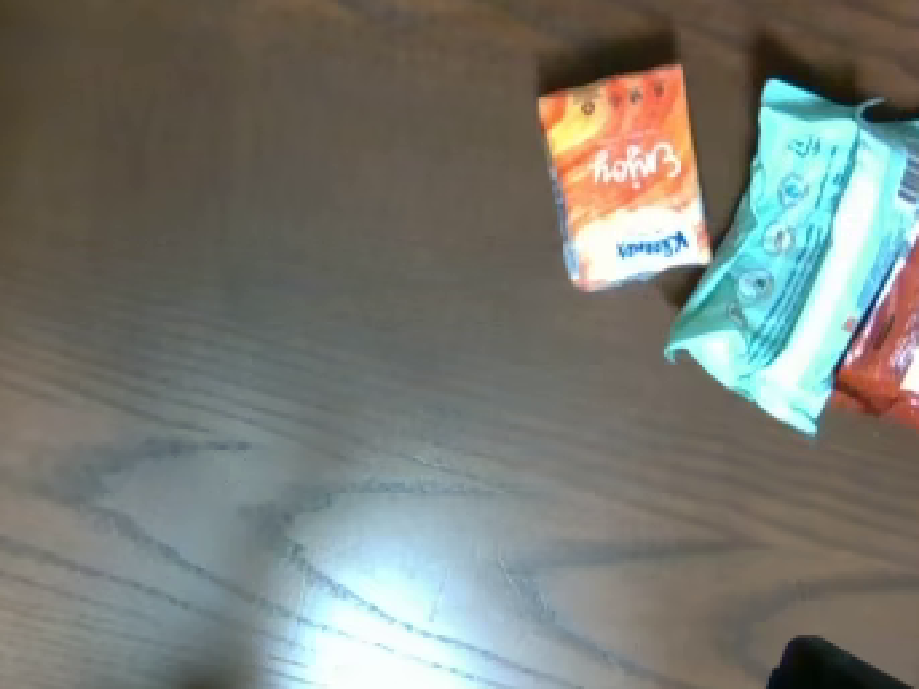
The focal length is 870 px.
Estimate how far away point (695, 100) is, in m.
0.34
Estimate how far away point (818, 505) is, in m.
0.37
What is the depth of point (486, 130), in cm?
35.2
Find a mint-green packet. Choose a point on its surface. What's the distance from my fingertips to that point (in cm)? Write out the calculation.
Where the fingertips would meet: at (335, 684), depth ~ 9.5 cm
Mint-green packet: at (847, 172), depth ~ 30.3 cm
Forward = object depth - fingertip depth = 30.3 - 9.5 = 20.8 cm
Right of the fingertips ~ 17.8 cm
Down from the fingertips ~ -10.5 cm
Straight-line distance = sqrt(forward**2 + right**2 + down**2) = sqrt(20.8**2 + 17.8**2 + (-10.5)**2) = 29.3 cm
